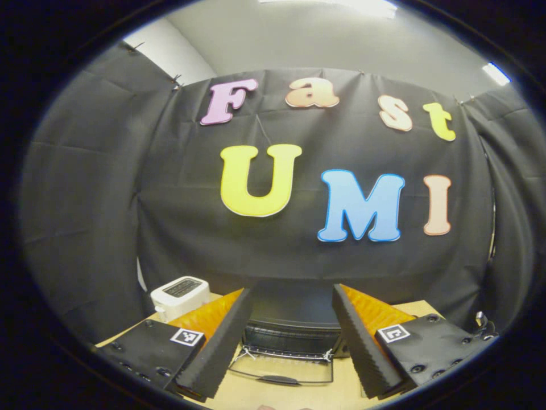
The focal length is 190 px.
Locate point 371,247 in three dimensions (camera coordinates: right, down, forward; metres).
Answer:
(0.395, 0.194, 0.637)

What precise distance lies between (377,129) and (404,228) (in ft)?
1.634

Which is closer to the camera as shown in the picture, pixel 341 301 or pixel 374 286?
pixel 341 301

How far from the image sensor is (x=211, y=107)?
0.812 metres

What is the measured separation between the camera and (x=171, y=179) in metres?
0.819

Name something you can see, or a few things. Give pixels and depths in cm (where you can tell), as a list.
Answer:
- black electric oven (289, 333)
- white toaster (180, 295): 48.3 cm

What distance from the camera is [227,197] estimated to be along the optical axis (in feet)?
2.466

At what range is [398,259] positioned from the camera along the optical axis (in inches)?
23.99

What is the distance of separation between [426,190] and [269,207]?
698 millimetres

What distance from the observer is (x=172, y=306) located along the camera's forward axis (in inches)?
16.11

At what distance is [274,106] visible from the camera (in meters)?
0.735

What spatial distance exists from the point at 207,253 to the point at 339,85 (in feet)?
3.663

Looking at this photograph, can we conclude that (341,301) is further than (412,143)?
No

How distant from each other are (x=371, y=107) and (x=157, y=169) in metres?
1.143

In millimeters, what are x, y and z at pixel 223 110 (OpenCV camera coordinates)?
(-263, -551, 797)

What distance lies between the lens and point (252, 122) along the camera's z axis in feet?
2.468

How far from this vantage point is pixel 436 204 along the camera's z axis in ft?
1.868

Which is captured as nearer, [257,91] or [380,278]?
[380,278]
